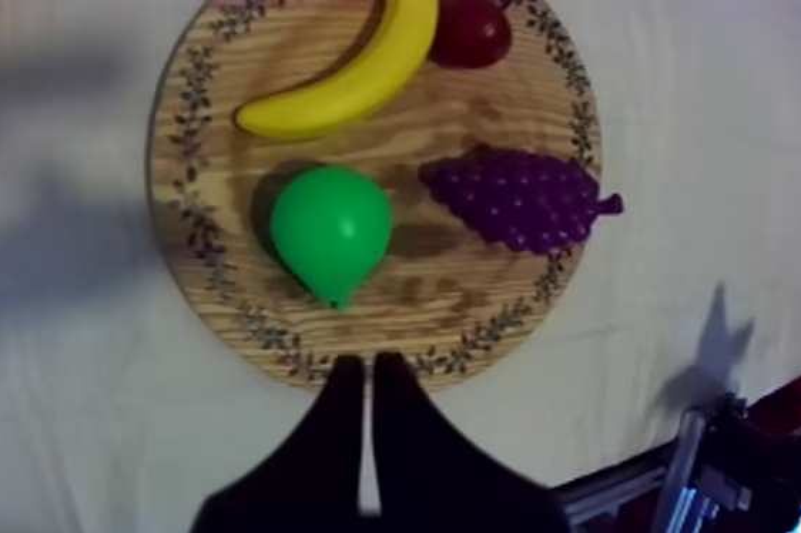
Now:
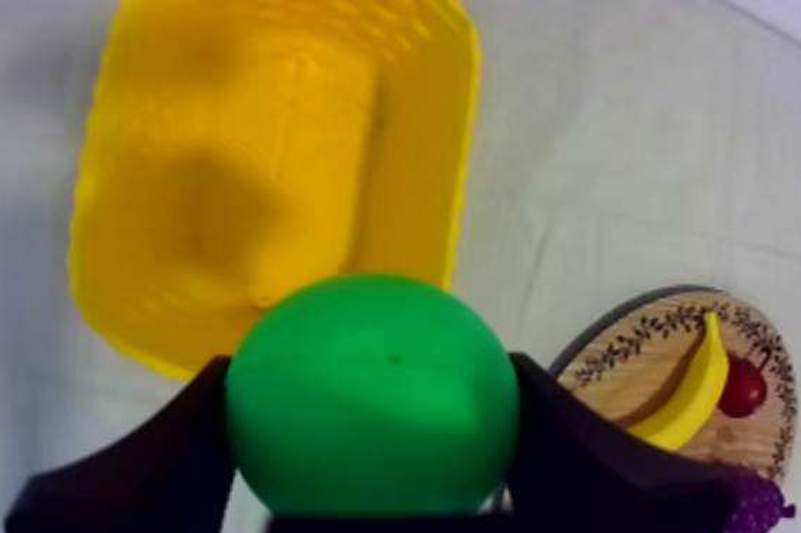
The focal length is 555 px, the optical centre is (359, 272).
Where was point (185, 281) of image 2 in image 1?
out of view
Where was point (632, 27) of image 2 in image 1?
out of view
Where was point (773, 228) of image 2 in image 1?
out of view
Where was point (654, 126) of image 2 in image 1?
out of view
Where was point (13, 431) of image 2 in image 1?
out of view
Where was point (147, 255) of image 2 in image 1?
out of view
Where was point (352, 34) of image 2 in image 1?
out of view
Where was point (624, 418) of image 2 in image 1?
[305, 80]
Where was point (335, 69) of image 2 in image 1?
out of view
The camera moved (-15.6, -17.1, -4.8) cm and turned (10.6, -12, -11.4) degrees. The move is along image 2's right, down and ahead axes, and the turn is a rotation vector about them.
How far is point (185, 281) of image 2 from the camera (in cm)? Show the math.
In image 1: out of view, so can't triangulate
Depth ≈ 34.8 cm
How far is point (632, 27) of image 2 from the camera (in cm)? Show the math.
In image 1: out of view, so can't triangulate
Depth ≈ 37.1 cm
